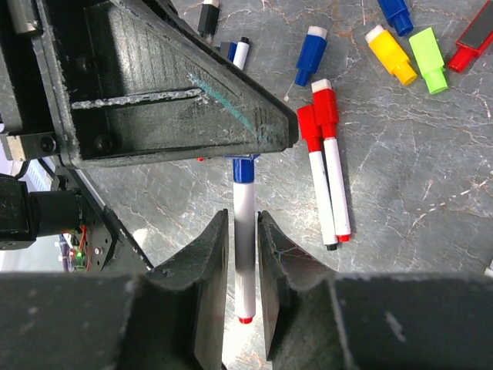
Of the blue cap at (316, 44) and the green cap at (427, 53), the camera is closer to the green cap.
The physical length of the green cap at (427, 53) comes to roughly 0.04 m.
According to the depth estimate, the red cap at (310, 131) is 0.21 m from the camera.
